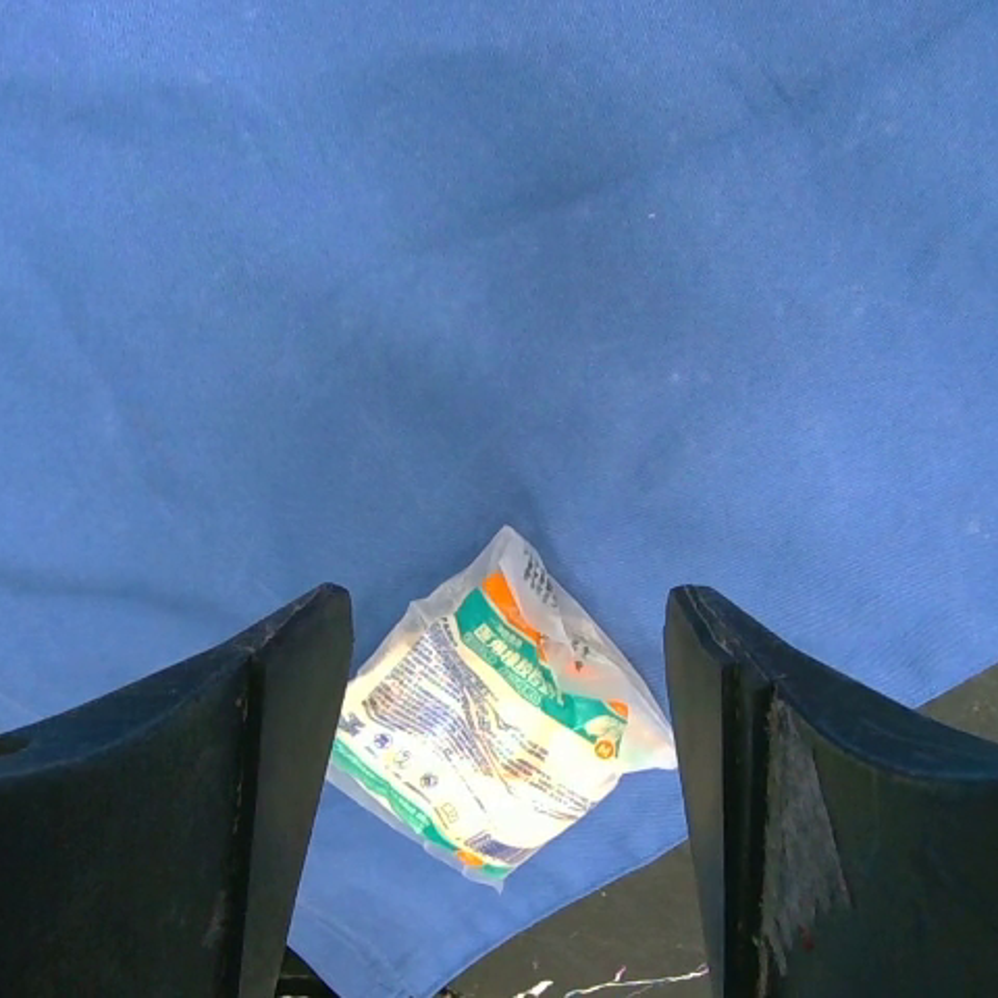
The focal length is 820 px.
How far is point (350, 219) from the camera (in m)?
0.189
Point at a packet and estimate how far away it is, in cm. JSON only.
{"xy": [495, 718], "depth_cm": 22.5}
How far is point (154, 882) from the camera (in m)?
0.071
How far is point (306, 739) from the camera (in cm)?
11.8
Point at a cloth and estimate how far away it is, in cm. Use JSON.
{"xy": [805, 310], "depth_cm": 19.2}
